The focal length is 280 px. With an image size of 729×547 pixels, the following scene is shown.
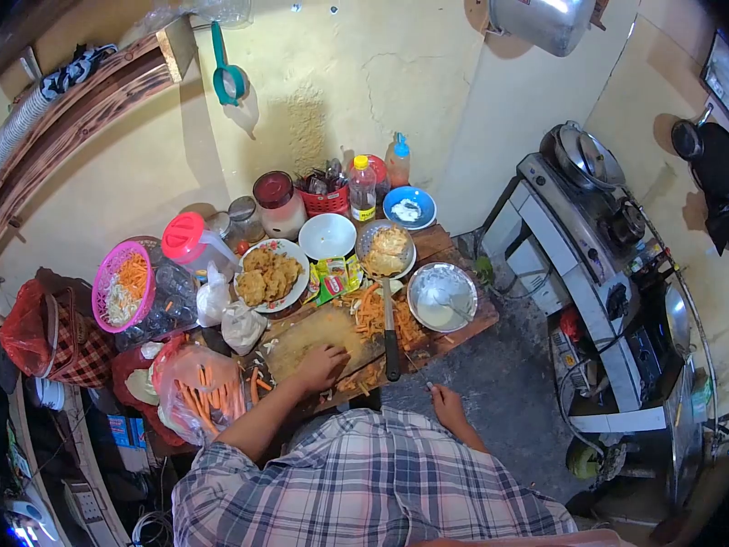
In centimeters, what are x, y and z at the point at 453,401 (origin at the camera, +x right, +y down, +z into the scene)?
(19.5, 28.1, 55.0)

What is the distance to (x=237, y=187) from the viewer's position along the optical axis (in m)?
0.703

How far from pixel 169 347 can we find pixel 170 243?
0.877 feet

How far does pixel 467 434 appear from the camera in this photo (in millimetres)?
478

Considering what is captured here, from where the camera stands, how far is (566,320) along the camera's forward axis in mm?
1419

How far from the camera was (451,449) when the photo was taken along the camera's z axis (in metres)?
0.267

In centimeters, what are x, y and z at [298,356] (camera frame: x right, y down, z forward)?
(-16.5, 20.7, 66.9)

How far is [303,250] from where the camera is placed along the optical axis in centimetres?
74.2

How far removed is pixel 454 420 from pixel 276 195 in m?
0.666

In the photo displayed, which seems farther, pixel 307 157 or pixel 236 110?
pixel 307 157

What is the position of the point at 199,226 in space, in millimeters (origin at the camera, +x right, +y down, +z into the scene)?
(-387, -108, 572)

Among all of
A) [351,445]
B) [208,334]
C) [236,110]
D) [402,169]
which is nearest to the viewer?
[351,445]

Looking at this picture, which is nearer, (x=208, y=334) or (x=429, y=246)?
(x=208, y=334)

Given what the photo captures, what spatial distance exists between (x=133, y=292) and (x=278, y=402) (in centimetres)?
53.2

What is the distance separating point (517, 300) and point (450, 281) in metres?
1.188

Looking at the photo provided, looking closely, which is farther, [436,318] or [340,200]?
[340,200]

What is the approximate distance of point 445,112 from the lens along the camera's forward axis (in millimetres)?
773

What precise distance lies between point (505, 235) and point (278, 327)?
1454mm

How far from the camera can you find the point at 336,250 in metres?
0.828

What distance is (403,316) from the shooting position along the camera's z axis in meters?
0.712

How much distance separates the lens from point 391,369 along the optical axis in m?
0.524

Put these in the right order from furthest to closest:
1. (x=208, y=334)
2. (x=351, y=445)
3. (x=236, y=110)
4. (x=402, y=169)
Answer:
(x=402, y=169) → (x=208, y=334) → (x=236, y=110) → (x=351, y=445)

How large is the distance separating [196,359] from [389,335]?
51.5 cm
